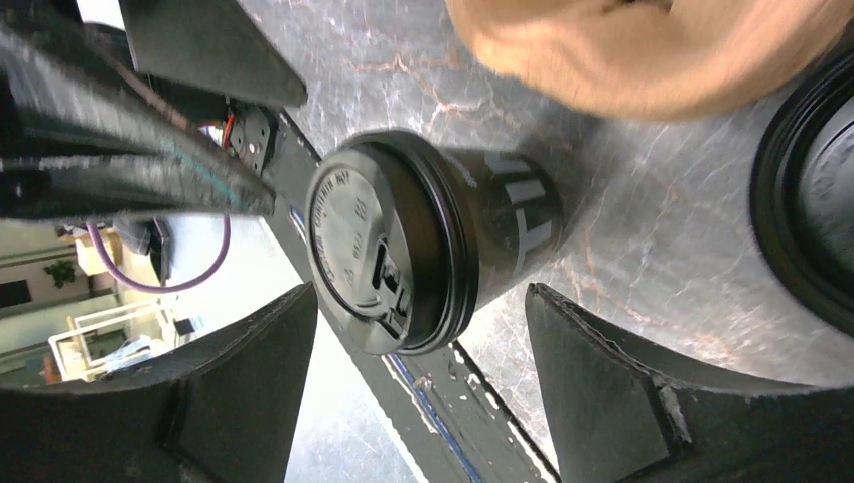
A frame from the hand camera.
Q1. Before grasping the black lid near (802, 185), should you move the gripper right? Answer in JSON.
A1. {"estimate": true}

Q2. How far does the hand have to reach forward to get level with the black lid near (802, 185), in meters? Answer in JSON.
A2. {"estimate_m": 0.019}

